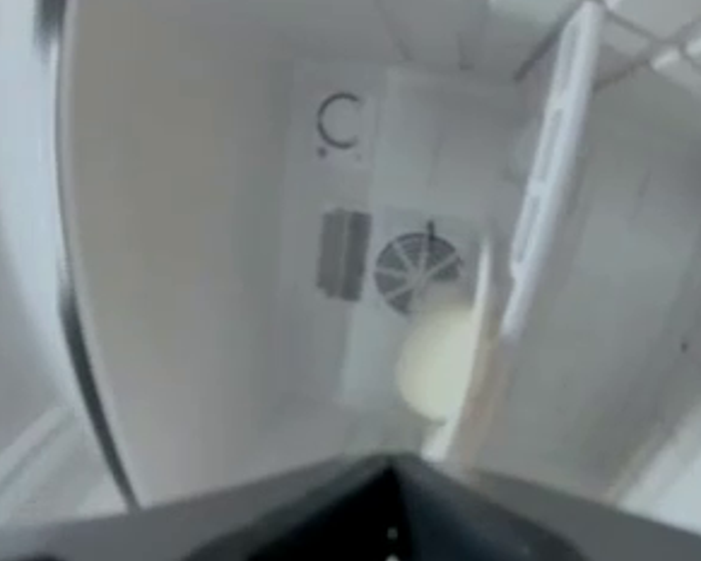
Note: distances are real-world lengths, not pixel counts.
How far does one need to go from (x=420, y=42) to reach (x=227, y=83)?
0.114 metres

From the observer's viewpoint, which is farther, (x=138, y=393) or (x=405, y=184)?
(x=405, y=184)

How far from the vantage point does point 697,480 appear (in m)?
0.173

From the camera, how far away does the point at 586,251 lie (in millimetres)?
259

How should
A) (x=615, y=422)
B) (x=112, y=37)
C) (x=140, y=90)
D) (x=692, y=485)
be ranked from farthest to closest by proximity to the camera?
1. (x=615, y=422)
2. (x=692, y=485)
3. (x=140, y=90)
4. (x=112, y=37)

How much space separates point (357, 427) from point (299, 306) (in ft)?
0.436

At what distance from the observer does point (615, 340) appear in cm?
27.5

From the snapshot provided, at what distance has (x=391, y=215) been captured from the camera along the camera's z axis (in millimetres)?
296

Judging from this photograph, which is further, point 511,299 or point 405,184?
point 405,184

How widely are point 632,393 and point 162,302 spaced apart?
400 mm

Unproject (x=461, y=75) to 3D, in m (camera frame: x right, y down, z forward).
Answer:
(0.078, -0.151, 0.238)

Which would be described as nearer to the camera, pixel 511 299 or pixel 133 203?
pixel 511 299

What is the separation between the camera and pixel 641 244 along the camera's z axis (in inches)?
9.57

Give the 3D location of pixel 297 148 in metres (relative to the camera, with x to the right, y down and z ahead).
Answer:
(-0.045, -0.110, 0.294)

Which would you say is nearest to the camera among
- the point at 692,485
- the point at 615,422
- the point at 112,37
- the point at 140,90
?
the point at 112,37

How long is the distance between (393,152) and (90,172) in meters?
0.210

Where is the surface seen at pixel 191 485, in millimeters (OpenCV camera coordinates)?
(-123, 154, 247)

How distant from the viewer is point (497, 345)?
0.432 feet

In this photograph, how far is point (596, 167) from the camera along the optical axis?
0.236 meters

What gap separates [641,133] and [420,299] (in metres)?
0.225

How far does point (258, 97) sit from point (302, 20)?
78 millimetres

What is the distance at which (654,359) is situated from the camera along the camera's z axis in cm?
26.4

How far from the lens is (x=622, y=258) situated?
25.2cm
